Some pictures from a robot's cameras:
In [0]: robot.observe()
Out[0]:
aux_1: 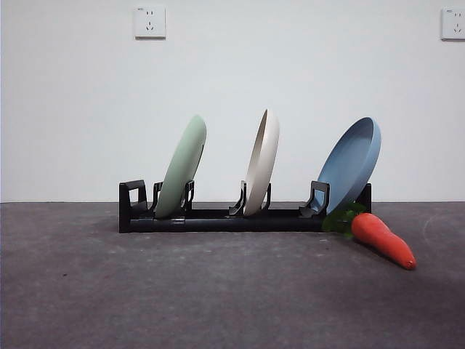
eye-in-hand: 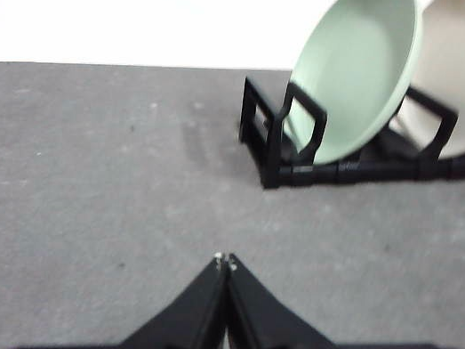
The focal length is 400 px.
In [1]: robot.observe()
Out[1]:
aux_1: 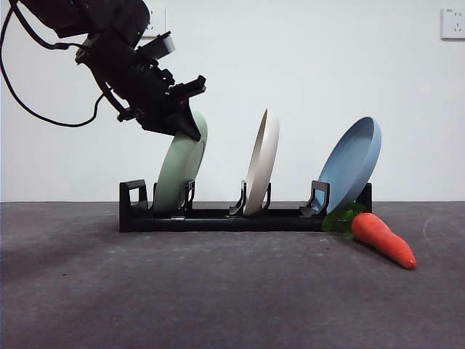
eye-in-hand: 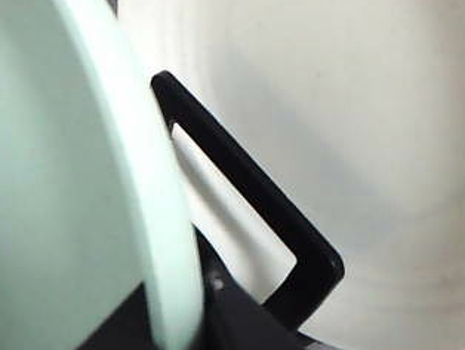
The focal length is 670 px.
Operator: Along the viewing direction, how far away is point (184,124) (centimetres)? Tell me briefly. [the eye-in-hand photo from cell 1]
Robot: From where the picture was taken, point (184,124) is about 26.5 cm away.
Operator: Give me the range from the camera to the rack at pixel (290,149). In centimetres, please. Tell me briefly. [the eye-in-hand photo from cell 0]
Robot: The camera sees the rack at pixel (290,149) at a depth of 42.9 cm.
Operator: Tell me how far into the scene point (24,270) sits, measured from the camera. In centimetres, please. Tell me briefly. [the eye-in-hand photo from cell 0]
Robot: The range from the camera to point (24,270) is 28.4 cm.
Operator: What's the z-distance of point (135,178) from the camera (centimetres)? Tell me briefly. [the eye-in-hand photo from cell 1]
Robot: Point (135,178) is at a depth of 9.7 cm.
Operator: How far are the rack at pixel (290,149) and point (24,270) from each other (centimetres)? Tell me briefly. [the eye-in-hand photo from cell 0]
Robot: distance from the rack at pixel (290,149) to point (24,270) is roughly 27.1 cm
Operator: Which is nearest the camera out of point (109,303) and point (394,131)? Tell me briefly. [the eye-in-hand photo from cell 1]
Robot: Between point (109,303) and point (394,131), the one that comes first in depth is point (109,303).
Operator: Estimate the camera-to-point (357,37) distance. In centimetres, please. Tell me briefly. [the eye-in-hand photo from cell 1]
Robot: The depth of point (357,37) is 23.9 cm.
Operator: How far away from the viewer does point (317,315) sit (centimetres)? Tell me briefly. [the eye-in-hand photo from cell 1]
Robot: Point (317,315) lies at roughly 26.2 cm from the camera.
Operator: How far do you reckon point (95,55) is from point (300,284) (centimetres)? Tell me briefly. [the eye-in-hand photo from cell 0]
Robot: The estimated distance from point (300,284) to point (95,55) is 58.1 cm.
